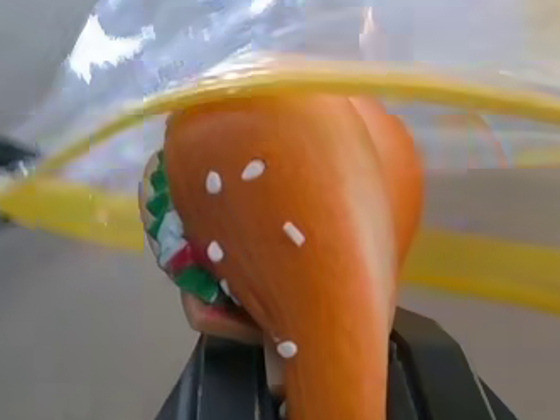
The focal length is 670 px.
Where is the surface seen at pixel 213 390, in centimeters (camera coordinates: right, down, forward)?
(-0.7, 2.0, 7.1)

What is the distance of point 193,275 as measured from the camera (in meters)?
0.078

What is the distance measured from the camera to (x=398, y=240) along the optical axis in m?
0.076

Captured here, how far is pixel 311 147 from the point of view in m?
0.071

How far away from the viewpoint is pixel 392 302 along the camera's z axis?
0.237 feet

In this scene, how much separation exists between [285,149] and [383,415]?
0.029 m

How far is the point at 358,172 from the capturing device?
7.2cm

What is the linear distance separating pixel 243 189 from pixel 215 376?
2.1cm

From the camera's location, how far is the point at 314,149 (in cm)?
7.1

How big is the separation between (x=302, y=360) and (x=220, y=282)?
0.015 m

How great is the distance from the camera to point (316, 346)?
6.5cm

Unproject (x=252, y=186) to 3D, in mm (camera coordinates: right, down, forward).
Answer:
(-3, -2, 71)

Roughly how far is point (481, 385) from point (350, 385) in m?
0.020

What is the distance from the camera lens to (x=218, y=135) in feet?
0.239

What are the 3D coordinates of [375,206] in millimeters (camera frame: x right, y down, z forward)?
(10, 0, 73)

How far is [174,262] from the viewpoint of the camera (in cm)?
7.9
